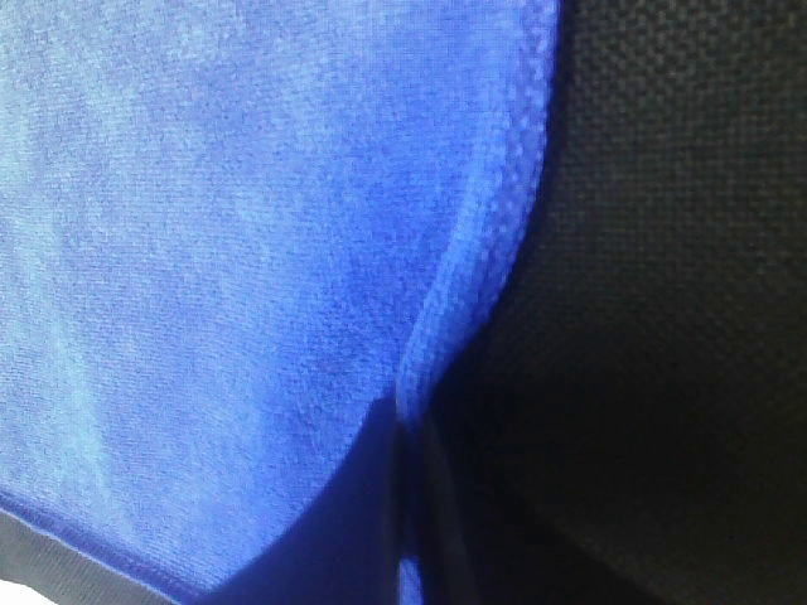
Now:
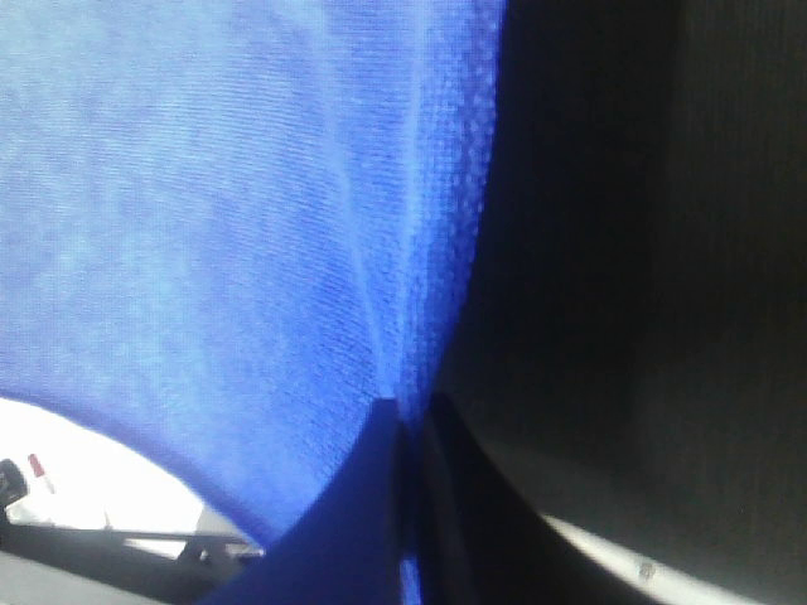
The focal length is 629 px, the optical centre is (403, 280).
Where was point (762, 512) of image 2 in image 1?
out of view
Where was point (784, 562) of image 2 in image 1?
out of view
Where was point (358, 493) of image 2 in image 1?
on the gripper
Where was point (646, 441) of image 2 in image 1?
out of view
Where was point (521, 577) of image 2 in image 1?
on the gripper
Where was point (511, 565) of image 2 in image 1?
on the gripper
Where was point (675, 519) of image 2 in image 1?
out of view
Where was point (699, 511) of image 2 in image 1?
out of view
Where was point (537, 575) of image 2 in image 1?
on the gripper
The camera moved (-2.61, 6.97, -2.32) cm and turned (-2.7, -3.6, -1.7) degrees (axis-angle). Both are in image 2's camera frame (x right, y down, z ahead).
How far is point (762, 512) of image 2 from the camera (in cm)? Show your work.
In image 1: out of view, so can't triangulate
Estimated depth ≈ 14.7 cm
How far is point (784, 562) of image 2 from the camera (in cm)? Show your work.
In image 1: out of view, so can't triangulate
Estimated depth ≈ 14.8 cm
